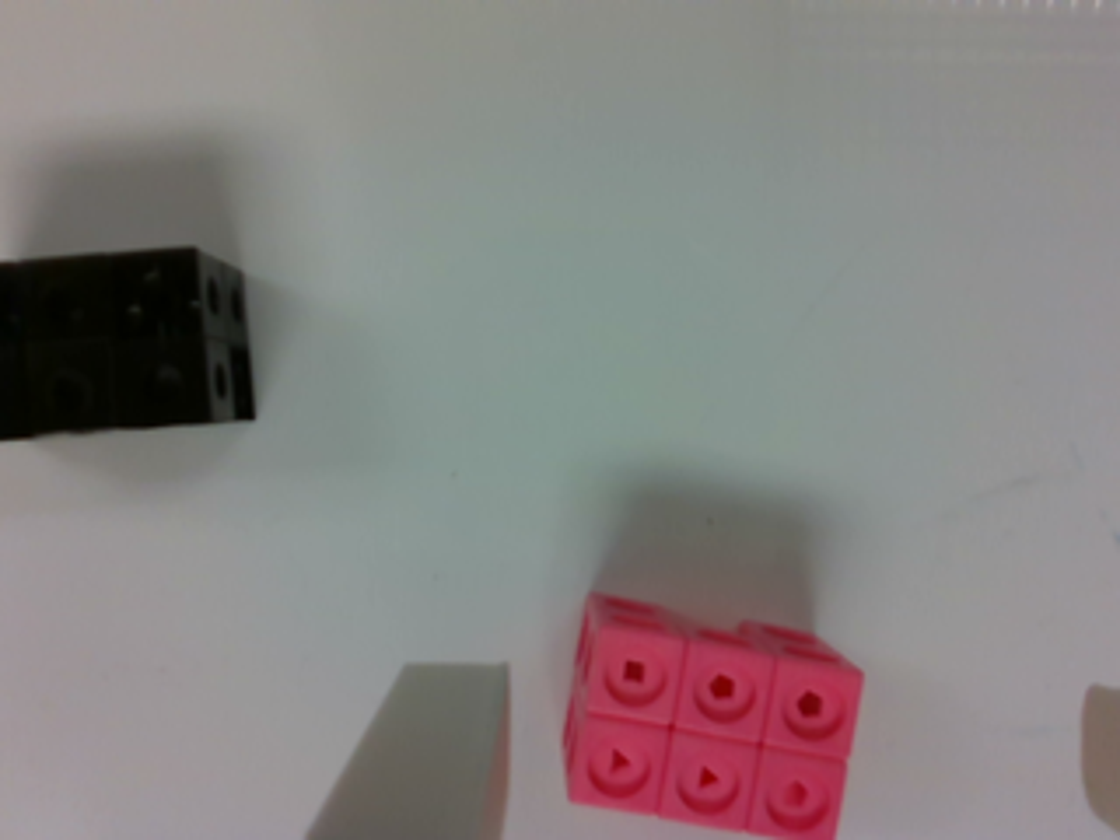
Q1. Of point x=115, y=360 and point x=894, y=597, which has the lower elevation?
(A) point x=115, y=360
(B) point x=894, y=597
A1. B

